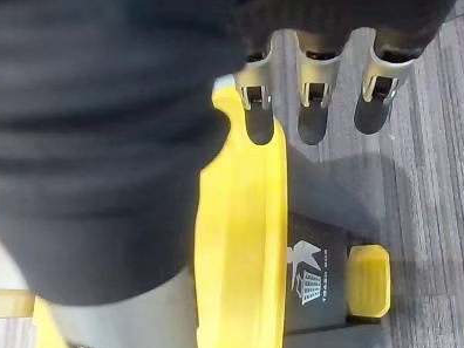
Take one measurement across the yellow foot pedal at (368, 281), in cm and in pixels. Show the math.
True span ≈ 12.0 cm
Endpoints: (368, 245), (368, 316)
Span in pixels = 316 − 245 = 71 px
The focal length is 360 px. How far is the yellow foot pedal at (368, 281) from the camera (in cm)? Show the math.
Distance = focal length × true span / span in pixels = 360 × 12.0 / 71 = 60.8 cm
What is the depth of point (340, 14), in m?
0.069
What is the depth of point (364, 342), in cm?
57.4
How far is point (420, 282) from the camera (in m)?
0.602
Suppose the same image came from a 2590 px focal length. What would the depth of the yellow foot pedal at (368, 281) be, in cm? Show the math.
Distance = focal length × true span / span in pixels = 2590 × 12.0 / 71 = 437.7 cm
